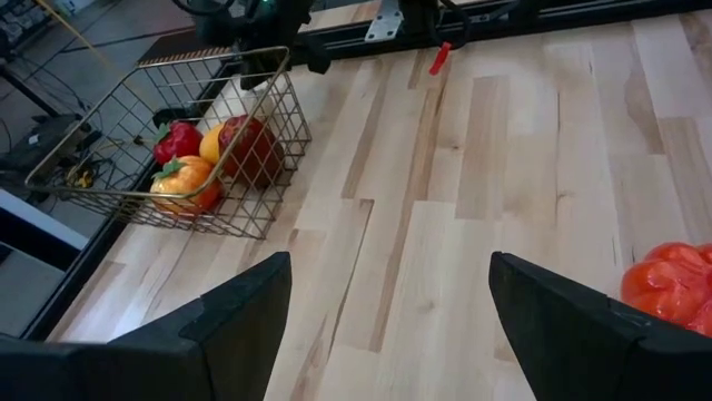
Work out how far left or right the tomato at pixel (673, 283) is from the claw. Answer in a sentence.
The lateral shift required before the jaws line up with the tomato at pixel (673, 283) is 17.8 cm right.
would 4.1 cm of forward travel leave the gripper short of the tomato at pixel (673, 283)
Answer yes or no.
Yes.
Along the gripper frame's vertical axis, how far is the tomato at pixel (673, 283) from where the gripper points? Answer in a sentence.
Relative to where the jaws point in the wrist view, the tomato at pixel (673, 283) is 6.2 cm down.
